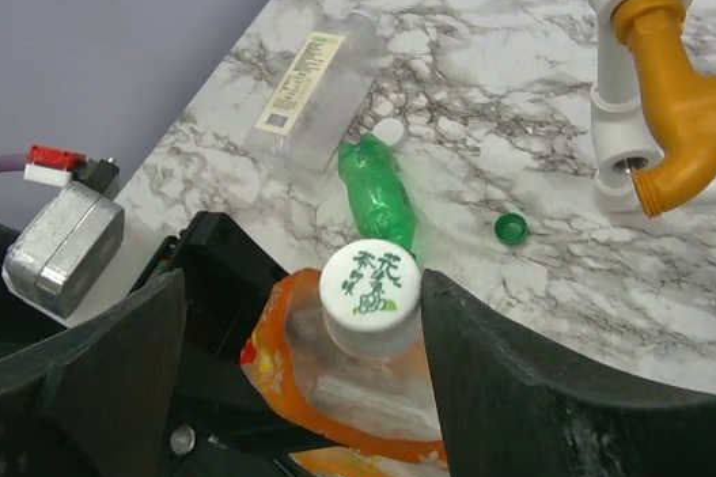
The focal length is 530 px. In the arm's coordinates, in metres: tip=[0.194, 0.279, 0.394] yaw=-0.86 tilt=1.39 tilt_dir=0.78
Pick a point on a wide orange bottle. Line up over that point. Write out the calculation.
Wide orange bottle: at (341, 392)
Going straight down, the gripper lands at: (308, 292)
Error right in the image ≈ -0.009 m (measured parallel to the ground, though from here the point appears right of the landing spot)
Error up in the image ≈ -0.020 m
Image right, in the arm's axes = (cos(yaw), sin(yaw)) = (cos(-0.86), sin(-0.86)) = (0.652, -0.758)
Image up, in the arm's axes = (-sin(yaw), cos(yaw)) = (0.758, 0.652)
Move = error right × image right + error up × image up = -0.009 × (0.652, -0.758) + (-0.020) × (0.758, 0.652) = (-0.021, -0.006) m
New position = tip + move = (0.194, 0.279) + (-0.021, -0.006) = (0.173, 0.273) m
Distance to move = √((-0.021)² + (-0.006)²) = 0.022 m
Lined up before moving (within 0.02 m)? 0.022 ≥ 0.02, so no
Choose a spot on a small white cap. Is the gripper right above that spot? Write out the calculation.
Small white cap: at (372, 279)
Going straight down, the gripper lands at: (308, 292)
Error right in the image ≈ 0.018 m
Error up in the image ≈ 0.001 m
Image right, in the arm's axes = (cos(yaw), sin(yaw)) = (cos(-0.86), sin(-0.86)) = (0.652, -0.758)
Image up, in the arm's axes = (-sin(yaw), cos(yaw)) = (0.758, 0.652)
Move = error right × image right + error up × image up = 0.018 × (0.652, -0.758) + 0.001 × (0.758, 0.652) = (0.012, -0.013) m
New position = tip + move = (0.194, 0.279) + (0.012, -0.013) = (0.206, 0.266) m
Distance to move = √(0.012² + (-0.013)²) = 0.018 m
Lined up (within 0.02 m)? 0.018 < 0.02, so yes
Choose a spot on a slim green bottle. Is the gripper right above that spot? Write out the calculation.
Slim green bottle: at (381, 205)
Going straight down, the gripper lands at: (308, 292)
Error right in the image ≈ -0.069 m (measured parallel to the ground, though from here the point appears right of the landing spot)
Error up in the image ≈ 0.213 m
Image right, in the arm's axes = (cos(yaw), sin(yaw)) = (cos(-0.86), sin(-0.86)) = (0.652, -0.758)
Image up, in the arm's axes = (-sin(yaw), cos(yaw)) = (0.758, 0.652)
Move = error right × image right + error up × image up = -0.069 × (0.652, -0.758) + 0.213 × (0.758, 0.652) = (0.116, 0.191) m
New position = tip + move = (0.194, 0.279) + (0.116, 0.191) = (0.310, 0.470) m
Distance to move = √(0.116² + 0.191²) = 0.223 m
Lined up (within 0.02 m)? 0.223 ≥ 0.02, so no
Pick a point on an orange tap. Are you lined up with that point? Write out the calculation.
Orange tap: at (699, 113)
Going straight down, the gripper lands at: (308, 292)
Error right in the image ≈ 0.131 m
Error up in the image ≈ 0.075 m
Image right, in the arm's axes = (cos(yaw), sin(yaw)) = (cos(-0.86), sin(-0.86)) = (0.652, -0.758)
Image up, in the arm's axes = (-sin(yaw), cos(yaw)) = (0.758, 0.652)
Move = error right × image right + error up × image up = 0.131 × (0.652, -0.758) + 0.075 × (0.758, 0.652) = (0.142, -0.050) m
New position = tip + move = (0.194, 0.279) + (0.142, -0.050) = (0.336, 0.229) m
Distance to move = √(0.142² + (-0.050)²) = 0.151 m
Lined up (within 0.02 m)? 0.151 ≥ 0.02, so no
